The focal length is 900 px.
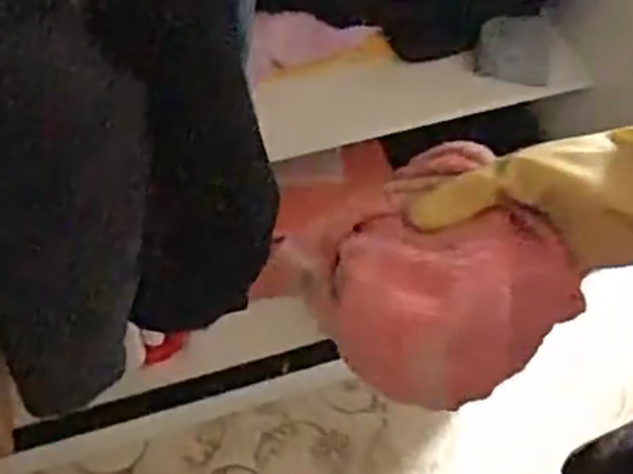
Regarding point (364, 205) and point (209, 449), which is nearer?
point (364, 205)

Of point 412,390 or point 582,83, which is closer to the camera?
point 412,390

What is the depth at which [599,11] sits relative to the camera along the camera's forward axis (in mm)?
1122

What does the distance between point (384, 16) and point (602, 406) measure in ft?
2.75

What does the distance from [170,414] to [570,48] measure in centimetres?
72.9

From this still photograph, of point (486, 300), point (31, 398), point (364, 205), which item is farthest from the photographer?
point (364, 205)

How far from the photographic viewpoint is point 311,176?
1.10 metres

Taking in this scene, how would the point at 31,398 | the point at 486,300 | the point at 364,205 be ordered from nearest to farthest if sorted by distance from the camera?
1. the point at 486,300
2. the point at 31,398
3. the point at 364,205

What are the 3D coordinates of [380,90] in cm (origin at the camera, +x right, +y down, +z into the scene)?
(7.5, -17.5, 109.8)

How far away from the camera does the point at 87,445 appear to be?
49.19 inches

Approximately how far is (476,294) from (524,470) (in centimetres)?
115.3

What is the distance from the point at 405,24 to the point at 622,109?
12.16 inches

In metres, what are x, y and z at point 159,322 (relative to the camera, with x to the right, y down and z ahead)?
(-0.176, 0.096, 0.993)

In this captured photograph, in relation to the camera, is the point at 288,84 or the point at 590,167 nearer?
the point at 590,167

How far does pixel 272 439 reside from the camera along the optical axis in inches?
52.00

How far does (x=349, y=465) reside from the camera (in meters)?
1.33

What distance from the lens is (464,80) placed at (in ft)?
3.68

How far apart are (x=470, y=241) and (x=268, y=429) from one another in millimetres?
884

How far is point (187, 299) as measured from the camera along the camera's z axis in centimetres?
97.3

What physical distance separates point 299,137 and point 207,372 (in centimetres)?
41.2

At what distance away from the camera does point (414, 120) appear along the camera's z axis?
1.11m

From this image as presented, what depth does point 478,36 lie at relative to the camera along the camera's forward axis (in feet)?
3.63

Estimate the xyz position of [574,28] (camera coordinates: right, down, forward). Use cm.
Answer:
(30.8, -25.0, 112.6)
